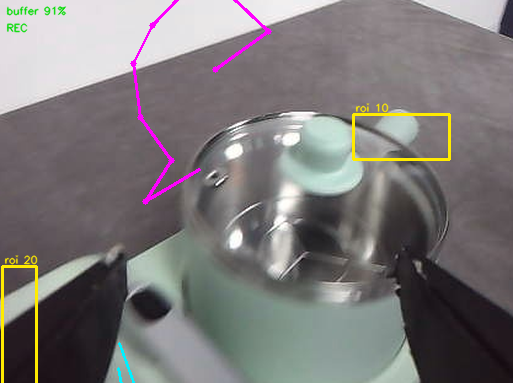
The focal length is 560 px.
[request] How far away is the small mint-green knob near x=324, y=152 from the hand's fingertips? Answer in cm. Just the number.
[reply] 19.3
